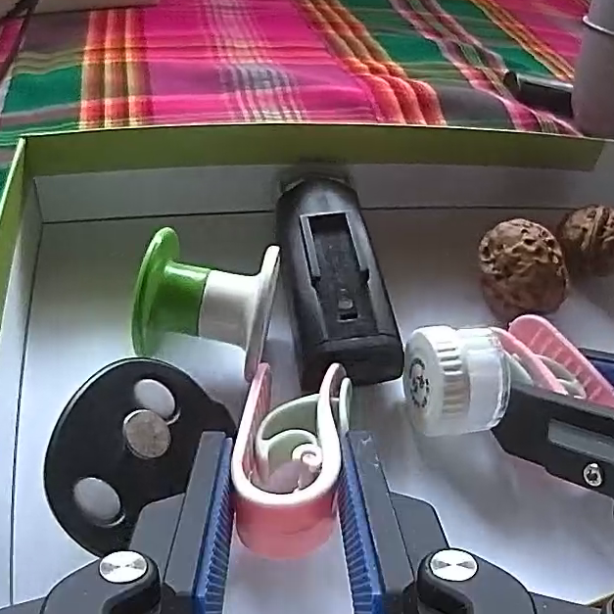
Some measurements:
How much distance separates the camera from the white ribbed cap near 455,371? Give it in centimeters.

13.1 centimeters or so.

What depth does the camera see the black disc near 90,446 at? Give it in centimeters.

It's about 11.1 centimeters away.

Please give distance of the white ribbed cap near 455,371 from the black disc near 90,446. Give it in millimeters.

approx 80 millimeters

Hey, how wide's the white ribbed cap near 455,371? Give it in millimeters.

25 millimeters wide.

